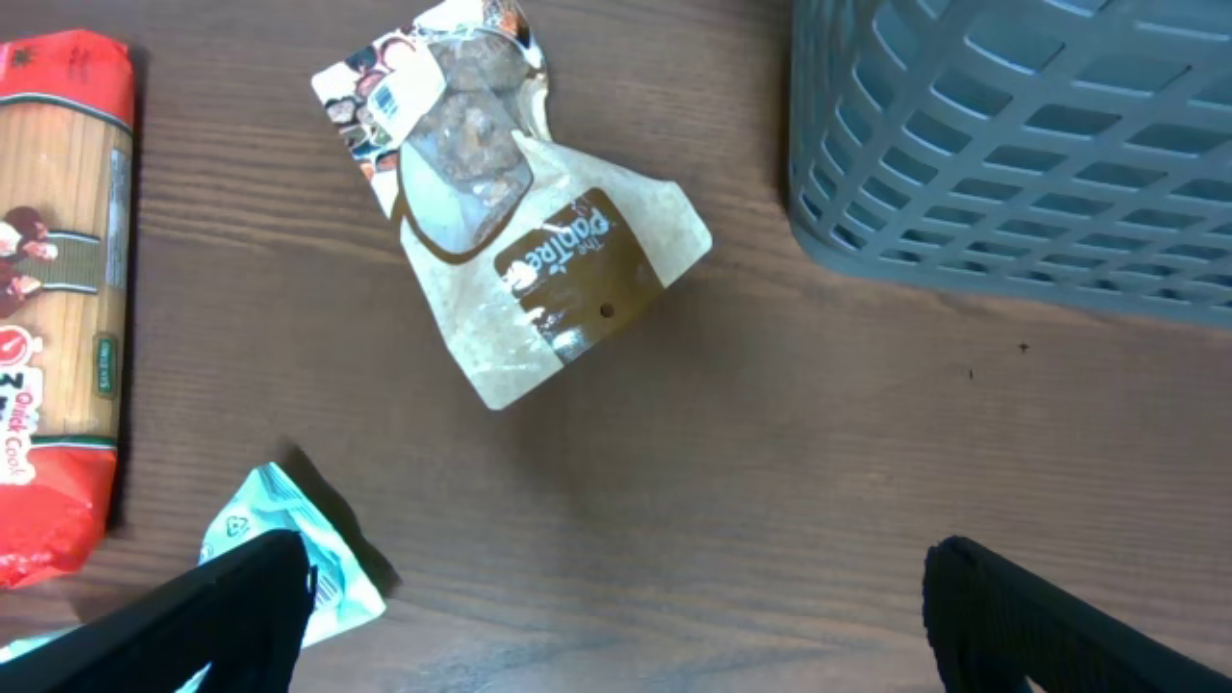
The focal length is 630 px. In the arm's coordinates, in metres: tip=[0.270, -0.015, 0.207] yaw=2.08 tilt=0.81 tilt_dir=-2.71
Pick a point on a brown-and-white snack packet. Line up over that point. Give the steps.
Brown-and-white snack packet: at (549, 239)
Where the gripper would land: (580, 574)
Offset right in the image ~ -0.021 m
Offset up in the image ~ 0.158 m
Image right, in the arm's axes = (cos(yaw), sin(yaw)) = (cos(2.08), sin(2.08)) = (-0.487, 0.873)
Image up, in the arm's axes = (-sin(yaw), cos(yaw)) = (-0.873, -0.487)
Move = offset right * image right + offset up * image up = -0.021 * (-0.487, 0.873) + 0.158 * (-0.873, -0.487) = (-0.128, -0.095) m
Goal = tip + move = (0.270, -0.015) + (-0.128, -0.095) = (0.142, -0.110) m
Distance to move = sqrt((-0.128)**2 + (-0.095)**2) = 0.159 m
Lined up to begin with (within 0.02 m)? 0.159 >= 0.02, so no
